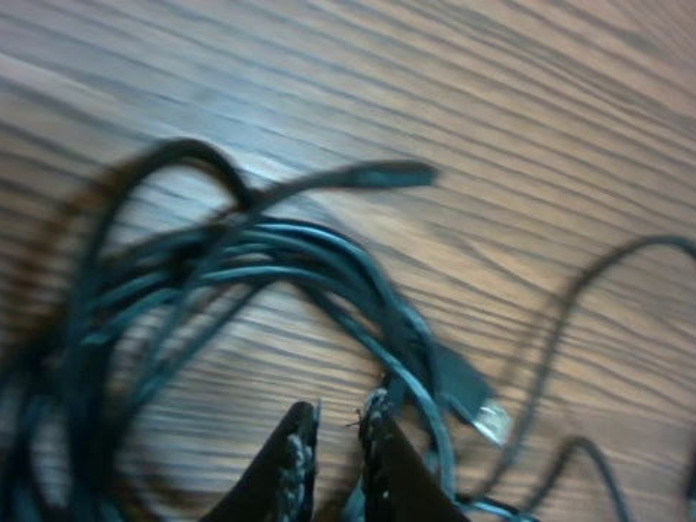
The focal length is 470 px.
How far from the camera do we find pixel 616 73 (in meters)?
0.21

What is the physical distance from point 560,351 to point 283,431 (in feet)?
0.53

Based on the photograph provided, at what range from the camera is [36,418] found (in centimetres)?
11.5

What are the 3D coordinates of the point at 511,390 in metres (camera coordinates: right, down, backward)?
(0.067, 0.053, -0.192)

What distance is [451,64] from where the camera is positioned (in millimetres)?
168

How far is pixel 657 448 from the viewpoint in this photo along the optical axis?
0.801 feet

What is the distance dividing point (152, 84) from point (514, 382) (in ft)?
0.55

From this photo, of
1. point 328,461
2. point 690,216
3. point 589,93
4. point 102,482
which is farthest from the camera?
point 690,216

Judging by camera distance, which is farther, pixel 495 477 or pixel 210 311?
pixel 495 477

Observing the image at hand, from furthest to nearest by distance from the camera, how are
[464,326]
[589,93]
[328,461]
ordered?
1. [589,93]
2. [464,326]
3. [328,461]

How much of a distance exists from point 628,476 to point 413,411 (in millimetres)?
144

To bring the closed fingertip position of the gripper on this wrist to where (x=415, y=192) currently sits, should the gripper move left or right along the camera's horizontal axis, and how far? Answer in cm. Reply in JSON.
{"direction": "right", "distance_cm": 2.5}

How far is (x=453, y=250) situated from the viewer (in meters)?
0.17

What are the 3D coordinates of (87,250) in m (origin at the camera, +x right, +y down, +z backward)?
(-0.066, -0.003, -0.119)

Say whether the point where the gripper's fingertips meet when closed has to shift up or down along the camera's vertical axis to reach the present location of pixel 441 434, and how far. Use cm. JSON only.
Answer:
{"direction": "down", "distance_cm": 2.8}

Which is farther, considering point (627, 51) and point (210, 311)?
point (627, 51)

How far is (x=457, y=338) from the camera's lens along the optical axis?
0.581 ft

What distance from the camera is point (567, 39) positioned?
195mm

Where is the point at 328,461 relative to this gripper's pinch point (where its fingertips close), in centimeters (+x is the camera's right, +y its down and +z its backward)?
(-0.5, 3.2, -5.9)

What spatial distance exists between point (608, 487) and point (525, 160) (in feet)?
0.54

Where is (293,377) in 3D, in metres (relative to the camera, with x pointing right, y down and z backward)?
(-0.017, 0.036, -0.147)

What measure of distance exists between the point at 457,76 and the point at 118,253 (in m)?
0.13

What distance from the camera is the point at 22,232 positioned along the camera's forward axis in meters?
0.11

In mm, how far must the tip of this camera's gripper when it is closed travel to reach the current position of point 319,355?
56

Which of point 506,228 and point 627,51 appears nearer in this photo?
point 506,228

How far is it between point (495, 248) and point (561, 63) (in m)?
0.08

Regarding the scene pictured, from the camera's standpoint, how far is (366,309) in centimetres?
15.4
